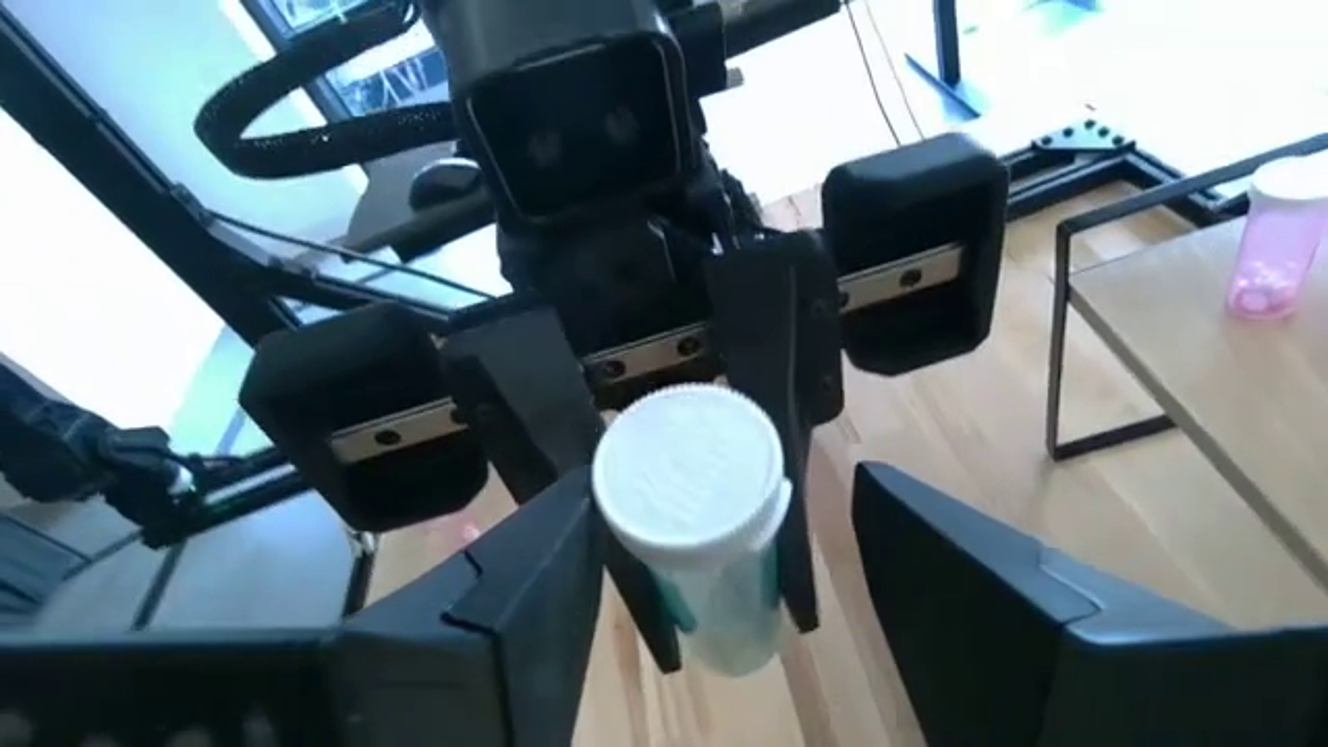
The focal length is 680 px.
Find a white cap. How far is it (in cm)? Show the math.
Location: (689, 484)
Opposite edges: (597, 496), (784, 459)
Size in pixels = √((784 − 597)² + (496 − 459)²) = 191 px
Actual size ≈ 2.6 cm
Depth = focal length × actual size ÷ size in pixels = 680 × 2.6 ÷ 191 = 9.3 cm
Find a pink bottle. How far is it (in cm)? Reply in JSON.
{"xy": [1283, 237], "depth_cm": 25.2}
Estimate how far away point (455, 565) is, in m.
0.07
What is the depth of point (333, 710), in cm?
3.6
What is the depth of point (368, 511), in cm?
17.5
